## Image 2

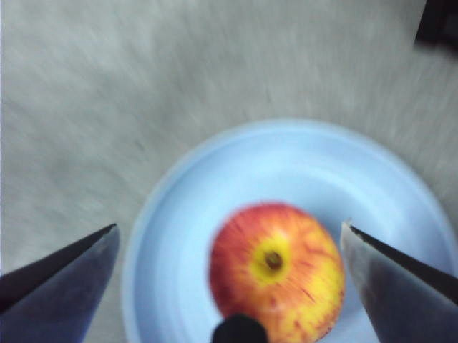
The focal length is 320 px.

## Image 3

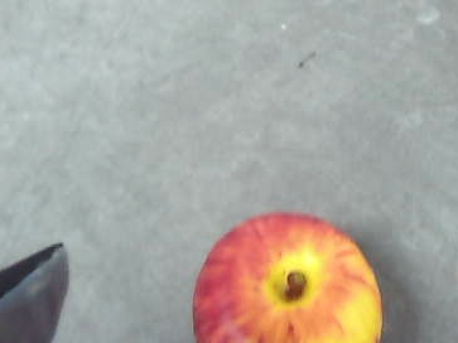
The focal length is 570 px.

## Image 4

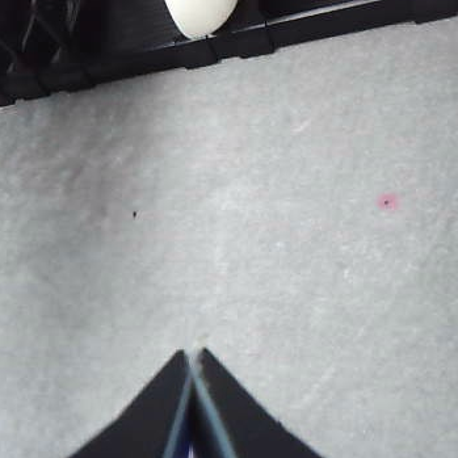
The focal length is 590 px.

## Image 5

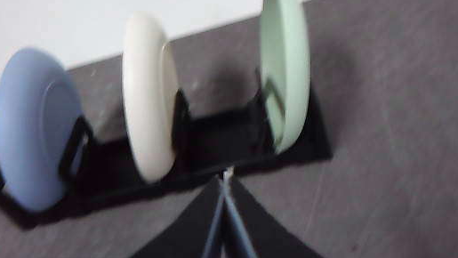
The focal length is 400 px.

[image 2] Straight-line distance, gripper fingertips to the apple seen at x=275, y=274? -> 3.1 centimeters
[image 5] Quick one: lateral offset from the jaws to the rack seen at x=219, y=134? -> left 0.8 centimeters
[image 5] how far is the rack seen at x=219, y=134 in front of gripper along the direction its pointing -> 37.6 centimeters
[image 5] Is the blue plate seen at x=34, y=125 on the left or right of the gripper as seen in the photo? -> left
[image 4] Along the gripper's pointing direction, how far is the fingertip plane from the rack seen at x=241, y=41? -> 28.9 centimeters
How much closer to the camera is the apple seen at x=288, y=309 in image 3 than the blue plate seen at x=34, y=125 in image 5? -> 23.2 centimeters
